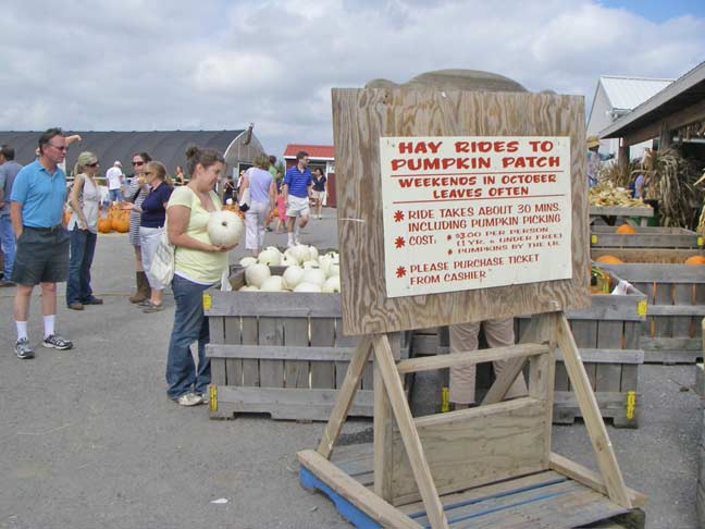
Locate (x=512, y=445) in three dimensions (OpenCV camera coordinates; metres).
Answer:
(0.87, 0.98, 3.79)

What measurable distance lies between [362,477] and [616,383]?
7.26 feet

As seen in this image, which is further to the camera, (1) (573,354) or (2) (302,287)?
(2) (302,287)

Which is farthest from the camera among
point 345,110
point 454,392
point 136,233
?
point 136,233

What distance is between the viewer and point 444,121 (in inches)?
133

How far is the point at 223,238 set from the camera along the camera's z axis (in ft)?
17.0

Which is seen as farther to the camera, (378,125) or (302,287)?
(302,287)

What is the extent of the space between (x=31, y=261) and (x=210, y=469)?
3.29m

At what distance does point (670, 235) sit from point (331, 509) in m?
5.85

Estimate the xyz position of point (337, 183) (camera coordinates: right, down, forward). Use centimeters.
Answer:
(-7, -37, 317)

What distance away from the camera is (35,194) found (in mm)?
6578

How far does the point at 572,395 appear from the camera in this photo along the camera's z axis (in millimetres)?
5055

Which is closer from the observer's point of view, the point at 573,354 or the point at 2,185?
the point at 573,354

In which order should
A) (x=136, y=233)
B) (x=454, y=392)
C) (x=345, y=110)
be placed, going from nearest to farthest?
(x=345, y=110) < (x=454, y=392) < (x=136, y=233)

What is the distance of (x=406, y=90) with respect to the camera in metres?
3.29

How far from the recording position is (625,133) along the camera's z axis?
53.3ft

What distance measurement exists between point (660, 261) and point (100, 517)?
6.14 m

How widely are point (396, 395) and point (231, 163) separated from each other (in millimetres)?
40124

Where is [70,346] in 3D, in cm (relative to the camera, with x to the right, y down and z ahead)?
(-285, 83, 704)

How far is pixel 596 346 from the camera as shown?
16.6 ft

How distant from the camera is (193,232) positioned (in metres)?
5.23

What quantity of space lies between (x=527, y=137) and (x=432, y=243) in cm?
77

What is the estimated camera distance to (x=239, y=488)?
4141 mm
